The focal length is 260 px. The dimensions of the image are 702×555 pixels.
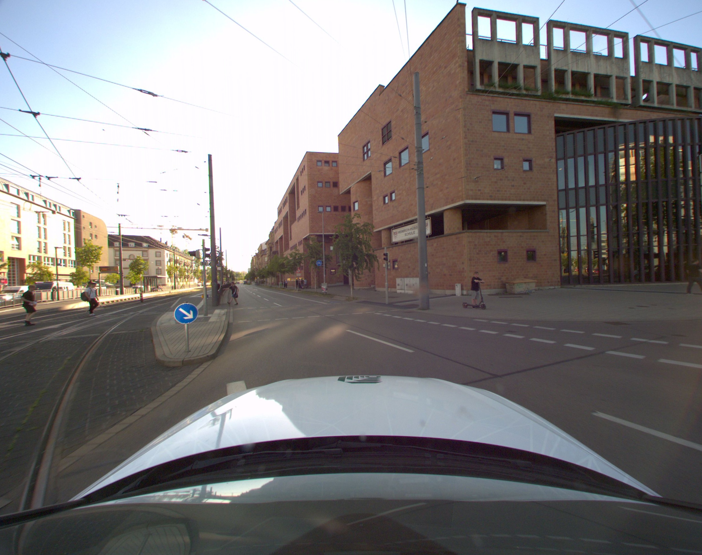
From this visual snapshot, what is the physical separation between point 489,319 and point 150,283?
56.6 metres

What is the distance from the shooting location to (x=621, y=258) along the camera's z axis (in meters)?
22.5

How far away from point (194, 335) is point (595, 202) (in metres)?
26.3

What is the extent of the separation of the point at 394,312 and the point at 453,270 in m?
8.55

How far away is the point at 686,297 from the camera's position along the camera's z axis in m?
12.9

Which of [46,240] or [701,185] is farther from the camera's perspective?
[46,240]

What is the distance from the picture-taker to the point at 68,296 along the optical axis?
24580 millimetres

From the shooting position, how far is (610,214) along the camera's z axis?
22991 millimetres

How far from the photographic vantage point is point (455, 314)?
1140 centimetres

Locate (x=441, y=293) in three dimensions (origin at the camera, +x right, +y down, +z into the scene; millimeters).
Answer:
(6640, 1370, 20393)

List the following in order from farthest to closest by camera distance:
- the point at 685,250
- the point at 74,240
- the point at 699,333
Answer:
the point at 74,240
the point at 685,250
the point at 699,333

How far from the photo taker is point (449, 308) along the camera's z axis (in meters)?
13.1

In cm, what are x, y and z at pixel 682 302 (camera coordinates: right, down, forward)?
(1453, 114, 1167)

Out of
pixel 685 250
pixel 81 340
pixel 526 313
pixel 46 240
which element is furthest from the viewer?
pixel 46 240

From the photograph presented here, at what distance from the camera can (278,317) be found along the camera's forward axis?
12.3 m

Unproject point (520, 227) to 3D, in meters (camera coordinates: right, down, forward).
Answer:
(13.34, -3.89, 21.35)

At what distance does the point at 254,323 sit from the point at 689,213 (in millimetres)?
29196

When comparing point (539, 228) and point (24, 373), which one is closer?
point (24, 373)

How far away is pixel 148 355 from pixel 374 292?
952 inches

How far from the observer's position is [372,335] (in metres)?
7.42

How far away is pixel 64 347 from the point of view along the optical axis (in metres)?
7.33

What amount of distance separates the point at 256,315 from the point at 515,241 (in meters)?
18.0

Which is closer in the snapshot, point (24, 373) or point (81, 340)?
point (24, 373)
